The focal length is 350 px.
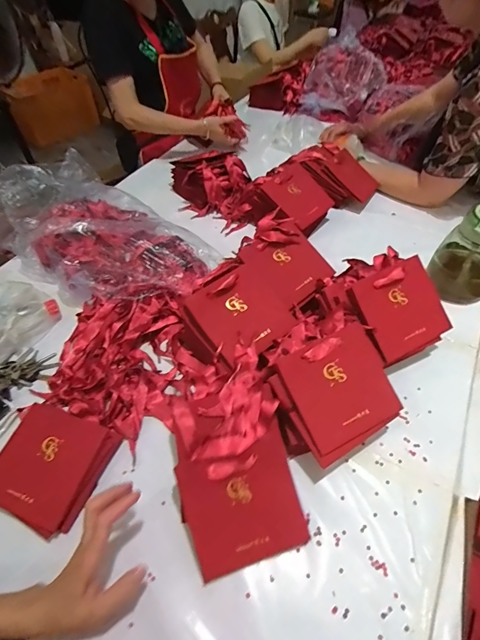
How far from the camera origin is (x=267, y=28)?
170.0cm

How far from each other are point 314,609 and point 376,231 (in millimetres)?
739

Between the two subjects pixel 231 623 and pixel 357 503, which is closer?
pixel 231 623

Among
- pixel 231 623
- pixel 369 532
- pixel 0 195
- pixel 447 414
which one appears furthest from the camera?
pixel 0 195

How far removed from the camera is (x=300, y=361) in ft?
1.623

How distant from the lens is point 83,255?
75.4 centimetres

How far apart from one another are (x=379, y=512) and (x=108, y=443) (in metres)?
0.395

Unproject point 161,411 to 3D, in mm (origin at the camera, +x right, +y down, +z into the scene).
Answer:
(-129, 150, 578)

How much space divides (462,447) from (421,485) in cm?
9.5

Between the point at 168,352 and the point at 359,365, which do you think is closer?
the point at 359,365

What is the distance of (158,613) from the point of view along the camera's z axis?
0.418 meters

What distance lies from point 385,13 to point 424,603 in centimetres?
281.0

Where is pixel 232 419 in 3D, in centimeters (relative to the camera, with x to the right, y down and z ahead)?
(-1.0, 13.0, 45.8)

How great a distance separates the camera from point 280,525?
44.0 cm

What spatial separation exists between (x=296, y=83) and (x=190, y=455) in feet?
4.249

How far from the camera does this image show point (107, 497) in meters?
0.400

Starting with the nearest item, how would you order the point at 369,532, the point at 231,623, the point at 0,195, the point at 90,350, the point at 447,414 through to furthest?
the point at 231,623 < the point at 369,532 < the point at 447,414 < the point at 90,350 < the point at 0,195

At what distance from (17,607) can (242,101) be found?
4.972ft

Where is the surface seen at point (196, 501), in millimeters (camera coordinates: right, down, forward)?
(-54, 227, 440)

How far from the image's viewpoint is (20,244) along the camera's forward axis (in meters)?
0.784

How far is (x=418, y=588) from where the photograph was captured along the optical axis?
16.67 inches

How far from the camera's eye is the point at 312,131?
45.09 inches
